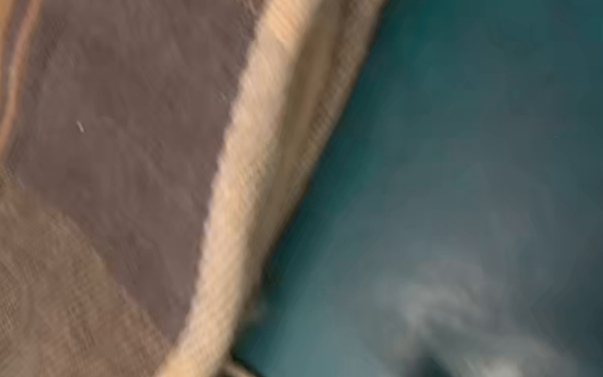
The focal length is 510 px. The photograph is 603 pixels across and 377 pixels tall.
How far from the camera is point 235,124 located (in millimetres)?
110

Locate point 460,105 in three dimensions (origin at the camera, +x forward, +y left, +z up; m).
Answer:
(0.114, -0.034, 0.017)

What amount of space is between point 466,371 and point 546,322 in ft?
0.066

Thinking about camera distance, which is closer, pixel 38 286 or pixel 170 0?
pixel 170 0

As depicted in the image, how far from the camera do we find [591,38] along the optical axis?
99mm

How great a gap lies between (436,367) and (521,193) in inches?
1.63

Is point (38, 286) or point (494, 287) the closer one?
point (494, 287)

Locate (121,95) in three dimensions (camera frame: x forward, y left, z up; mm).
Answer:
(131, 46, 22)

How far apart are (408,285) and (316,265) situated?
0.026 meters

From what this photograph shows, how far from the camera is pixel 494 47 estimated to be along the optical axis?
0.109 metres

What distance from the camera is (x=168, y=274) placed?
12.4cm

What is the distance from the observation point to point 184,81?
0.384 feet

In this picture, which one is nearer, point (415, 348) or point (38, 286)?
point (415, 348)

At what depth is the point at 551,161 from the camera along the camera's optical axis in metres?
0.104

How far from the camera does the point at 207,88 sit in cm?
11.3

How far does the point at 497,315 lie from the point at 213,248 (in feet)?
0.210

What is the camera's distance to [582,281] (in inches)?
3.95

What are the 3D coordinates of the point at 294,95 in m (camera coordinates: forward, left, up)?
(0.111, 0.002, 0.018)

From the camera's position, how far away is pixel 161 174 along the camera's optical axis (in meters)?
0.124
